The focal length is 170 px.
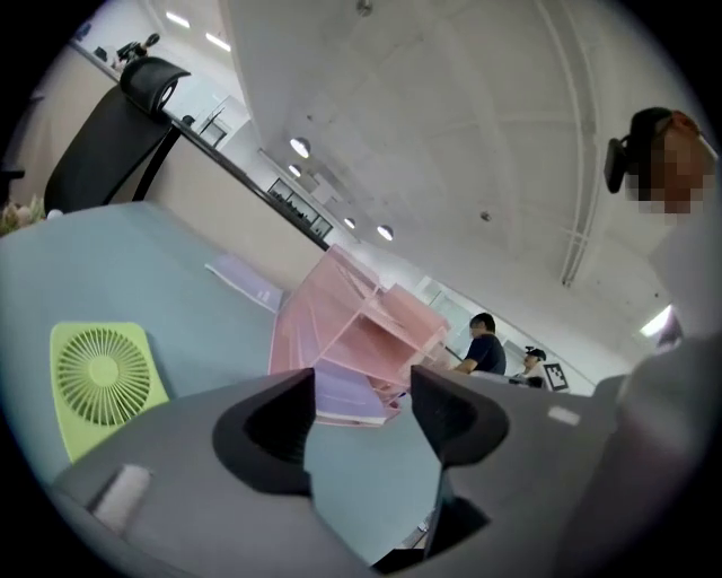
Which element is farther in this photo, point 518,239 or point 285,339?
point 518,239

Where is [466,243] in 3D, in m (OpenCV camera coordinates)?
(2.623, -1.079, 3.857)

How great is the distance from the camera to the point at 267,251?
0.599 metres

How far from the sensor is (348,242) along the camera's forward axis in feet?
22.766

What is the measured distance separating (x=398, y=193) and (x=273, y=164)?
455.9cm

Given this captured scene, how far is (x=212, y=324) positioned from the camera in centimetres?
27.1

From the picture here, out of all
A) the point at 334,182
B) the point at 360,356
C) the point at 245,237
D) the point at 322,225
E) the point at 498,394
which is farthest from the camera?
the point at 322,225

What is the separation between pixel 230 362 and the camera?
9.58 inches

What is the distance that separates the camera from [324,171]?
16.798 feet

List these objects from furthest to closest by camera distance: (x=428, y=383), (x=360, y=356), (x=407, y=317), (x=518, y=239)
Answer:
(x=518, y=239) > (x=407, y=317) > (x=360, y=356) > (x=428, y=383)

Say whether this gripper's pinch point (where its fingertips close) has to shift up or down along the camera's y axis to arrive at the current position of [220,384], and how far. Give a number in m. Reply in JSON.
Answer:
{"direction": "down", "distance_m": 0.099}

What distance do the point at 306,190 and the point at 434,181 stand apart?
454.0 centimetres

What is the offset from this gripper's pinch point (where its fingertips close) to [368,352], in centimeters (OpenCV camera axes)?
(0.4, 9.1, 24.0)

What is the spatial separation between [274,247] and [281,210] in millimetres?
145

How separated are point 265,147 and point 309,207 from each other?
8.615 feet

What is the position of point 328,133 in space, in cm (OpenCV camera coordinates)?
(-88.8, -396.6, 350.7)

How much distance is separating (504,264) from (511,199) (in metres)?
1.499

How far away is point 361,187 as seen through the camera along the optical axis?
5107mm

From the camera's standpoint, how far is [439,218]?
159.03 inches

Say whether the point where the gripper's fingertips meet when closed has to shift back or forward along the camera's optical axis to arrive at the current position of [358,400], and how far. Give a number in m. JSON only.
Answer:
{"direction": "forward", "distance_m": 0.173}

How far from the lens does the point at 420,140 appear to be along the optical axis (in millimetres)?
2462

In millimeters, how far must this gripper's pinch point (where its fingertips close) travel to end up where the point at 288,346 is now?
260

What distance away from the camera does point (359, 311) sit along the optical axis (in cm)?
21.2

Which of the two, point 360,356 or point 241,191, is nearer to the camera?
point 360,356

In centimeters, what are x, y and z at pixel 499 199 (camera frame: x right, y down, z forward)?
(242.0, -154.0, 234.6)

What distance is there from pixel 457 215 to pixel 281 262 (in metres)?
4.133

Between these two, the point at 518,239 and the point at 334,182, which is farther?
the point at 334,182
